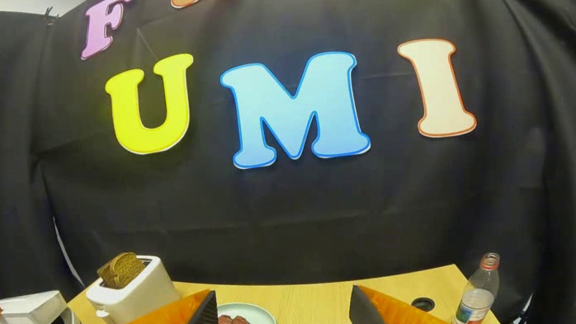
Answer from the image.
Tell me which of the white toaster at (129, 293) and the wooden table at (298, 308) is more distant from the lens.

wooden table

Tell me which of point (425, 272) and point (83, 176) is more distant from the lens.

point (83, 176)

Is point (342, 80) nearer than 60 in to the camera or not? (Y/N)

Y.

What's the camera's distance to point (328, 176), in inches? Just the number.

25

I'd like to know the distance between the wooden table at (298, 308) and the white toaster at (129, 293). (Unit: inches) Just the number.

15

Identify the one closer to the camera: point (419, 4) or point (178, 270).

point (419, 4)

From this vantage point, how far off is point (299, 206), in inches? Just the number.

26

